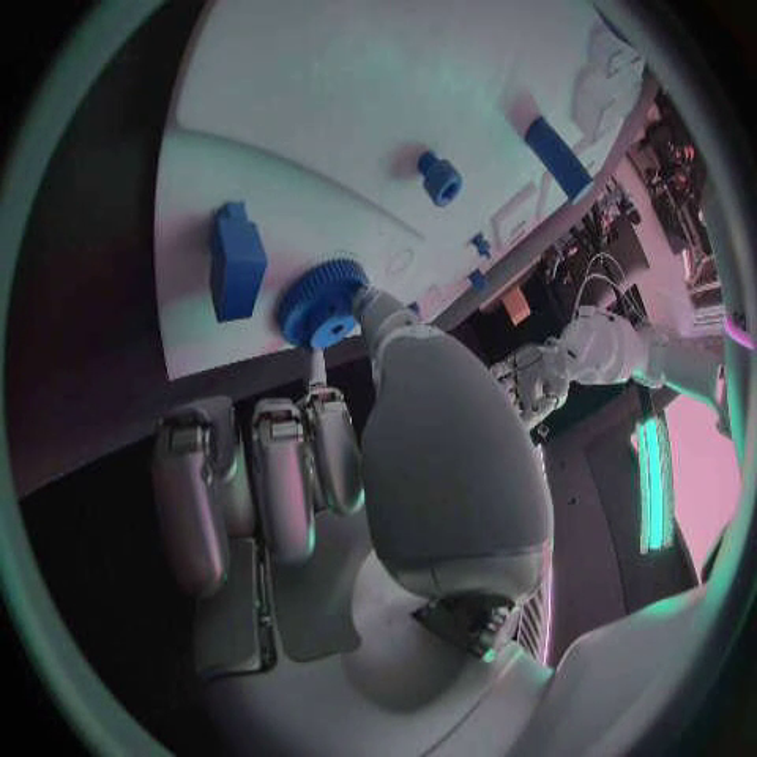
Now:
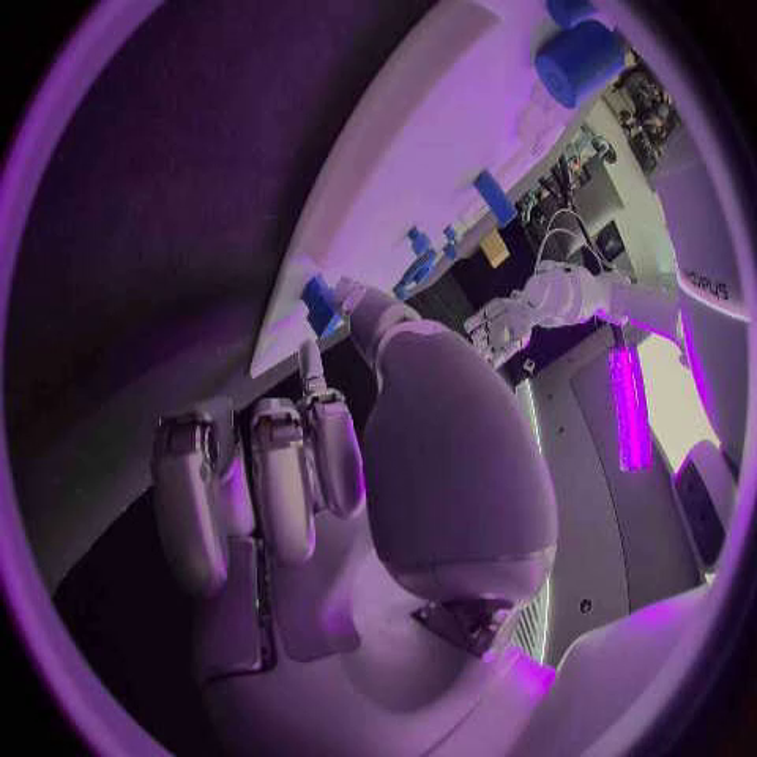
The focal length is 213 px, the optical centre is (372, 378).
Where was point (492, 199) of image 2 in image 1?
[555, 157]
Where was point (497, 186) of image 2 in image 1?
[561, 140]
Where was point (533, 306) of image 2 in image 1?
[574, 356]
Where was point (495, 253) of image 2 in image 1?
[517, 310]
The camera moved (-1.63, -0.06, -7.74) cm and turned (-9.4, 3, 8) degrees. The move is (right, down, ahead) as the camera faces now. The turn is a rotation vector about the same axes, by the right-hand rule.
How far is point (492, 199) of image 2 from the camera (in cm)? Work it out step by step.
Match in image 1: (555, 157)
Lens distortion: too large to triangulate
Depth ≈ 12.6 cm
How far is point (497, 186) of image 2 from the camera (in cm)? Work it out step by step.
Match in image 1: (561, 140)
Lens distortion: too large to triangulate
Depth ≈ 12.0 cm
